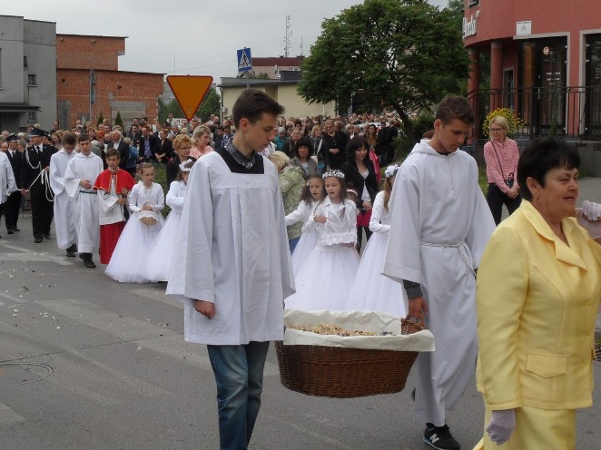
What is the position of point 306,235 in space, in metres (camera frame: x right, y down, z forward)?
(0.07, 0.12, 11.05)

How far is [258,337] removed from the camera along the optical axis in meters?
5.09

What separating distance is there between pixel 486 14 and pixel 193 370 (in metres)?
21.4

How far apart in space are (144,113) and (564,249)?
71.2 meters

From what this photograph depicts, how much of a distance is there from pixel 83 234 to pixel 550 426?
12.6m

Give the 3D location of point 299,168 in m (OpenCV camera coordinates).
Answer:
(-0.02, -0.75, 12.76)

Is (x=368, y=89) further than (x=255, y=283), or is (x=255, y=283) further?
(x=368, y=89)

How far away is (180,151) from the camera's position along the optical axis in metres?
13.5

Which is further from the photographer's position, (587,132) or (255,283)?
(587,132)

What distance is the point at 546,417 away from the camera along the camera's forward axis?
367 centimetres

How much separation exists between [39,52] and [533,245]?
62894 mm

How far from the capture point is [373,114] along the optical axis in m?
34.5

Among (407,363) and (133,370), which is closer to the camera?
(407,363)

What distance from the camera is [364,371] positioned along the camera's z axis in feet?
17.1

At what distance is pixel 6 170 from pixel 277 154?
10.5m

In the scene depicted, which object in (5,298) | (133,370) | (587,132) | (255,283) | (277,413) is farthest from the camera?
(587,132)

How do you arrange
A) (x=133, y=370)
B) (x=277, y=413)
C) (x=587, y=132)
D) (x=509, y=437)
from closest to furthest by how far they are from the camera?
(x=509, y=437), (x=277, y=413), (x=133, y=370), (x=587, y=132)

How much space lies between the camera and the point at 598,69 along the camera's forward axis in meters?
24.1

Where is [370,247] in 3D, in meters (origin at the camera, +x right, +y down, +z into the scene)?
(0.73, 0.23, 9.98)

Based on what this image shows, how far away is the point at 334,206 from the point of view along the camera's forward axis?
10.6m

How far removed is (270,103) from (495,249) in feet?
5.94

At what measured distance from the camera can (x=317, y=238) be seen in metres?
10.7

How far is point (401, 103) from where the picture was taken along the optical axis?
26792 millimetres
